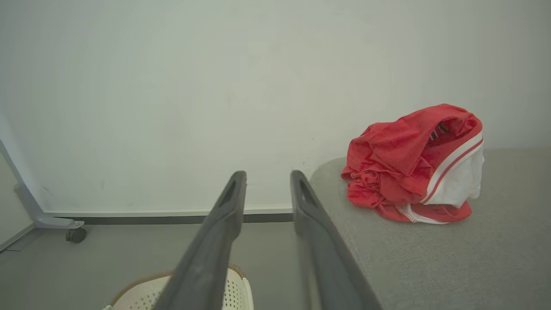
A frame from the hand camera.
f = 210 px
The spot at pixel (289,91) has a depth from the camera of 61.8 centimetres.
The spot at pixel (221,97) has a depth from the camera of 63.2 centimetres.
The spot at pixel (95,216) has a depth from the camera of 82.3 centimetres.
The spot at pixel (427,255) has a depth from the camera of 26.3 centimetres.
